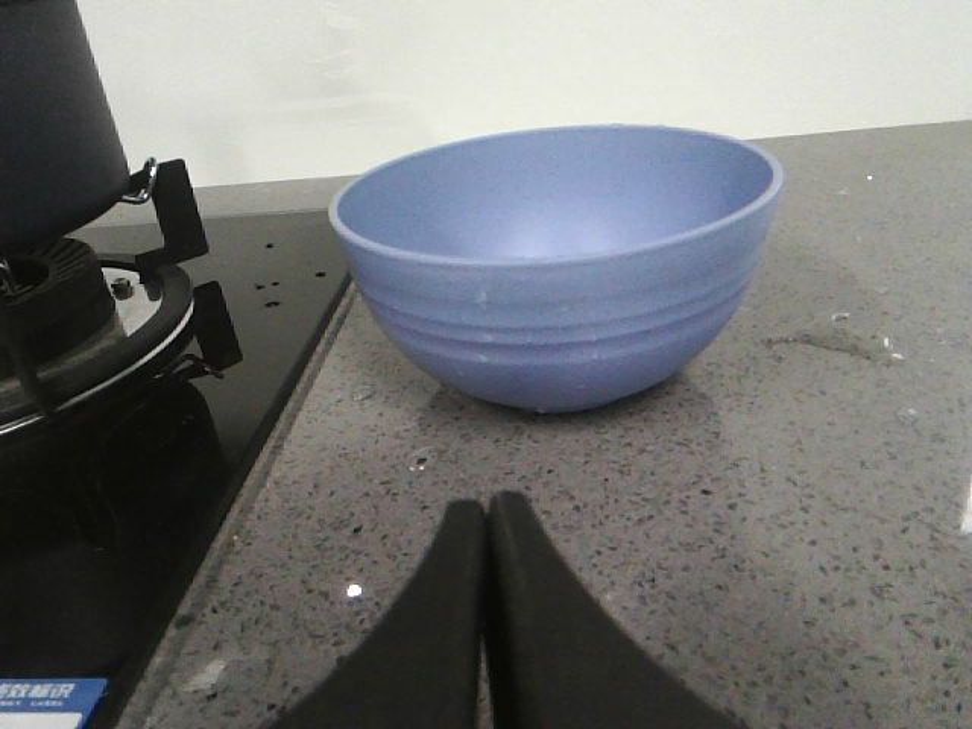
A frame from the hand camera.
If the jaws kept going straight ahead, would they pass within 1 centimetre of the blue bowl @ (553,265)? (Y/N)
N
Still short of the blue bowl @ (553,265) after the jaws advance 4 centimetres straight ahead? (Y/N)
Y
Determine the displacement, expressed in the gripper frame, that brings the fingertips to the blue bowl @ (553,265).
1.6 centimetres to the right, then 2.4 centimetres up, then 8.6 centimetres forward
